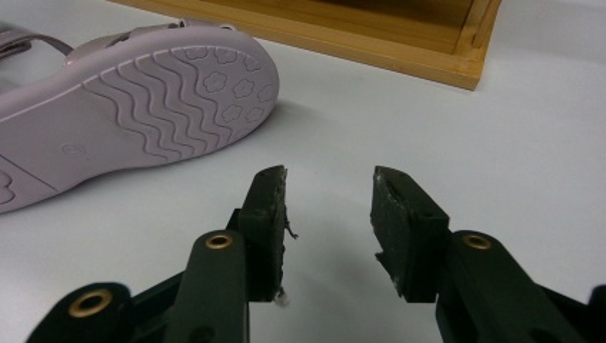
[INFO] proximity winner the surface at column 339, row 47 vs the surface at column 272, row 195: surface at column 272, row 195
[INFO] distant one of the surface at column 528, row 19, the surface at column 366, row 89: surface at column 528, row 19
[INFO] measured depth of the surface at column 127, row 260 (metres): 0.14
